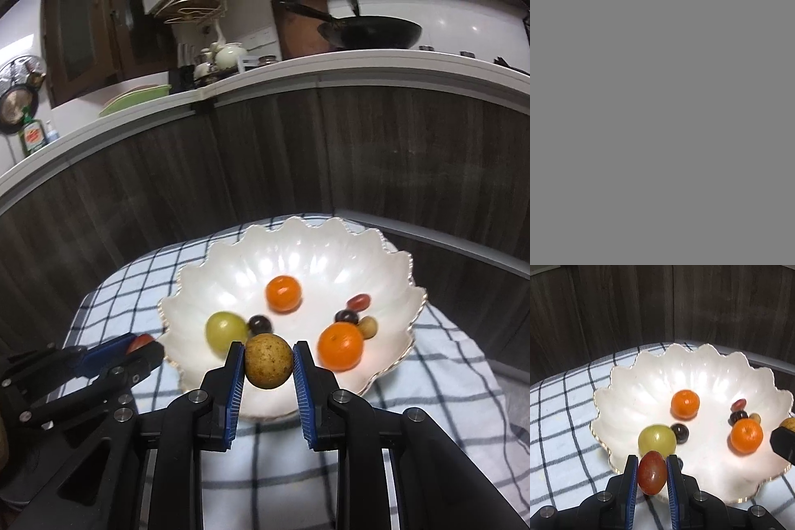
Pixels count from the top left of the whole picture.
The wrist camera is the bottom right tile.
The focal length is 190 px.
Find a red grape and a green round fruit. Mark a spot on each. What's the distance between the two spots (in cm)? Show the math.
Red grape: at (652, 472), depth ≈ 10.9 cm
Green round fruit: at (656, 439), depth ≈ 21.7 cm
Offset across the image ≈ 0.7 cm
Depth offset = 21.7 − 10.9 = 10.8 cm
Total distance = √(offset across the image² + depth offset²) = √(0.7² + 10.8²) = 10.8 cm
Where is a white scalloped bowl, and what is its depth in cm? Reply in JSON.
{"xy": [693, 375], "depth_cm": 33.6}
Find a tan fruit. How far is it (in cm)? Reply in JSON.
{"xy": [793, 426], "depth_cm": 9.9}
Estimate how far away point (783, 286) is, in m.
0.333
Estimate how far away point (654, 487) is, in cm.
10.7
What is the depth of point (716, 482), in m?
0.212
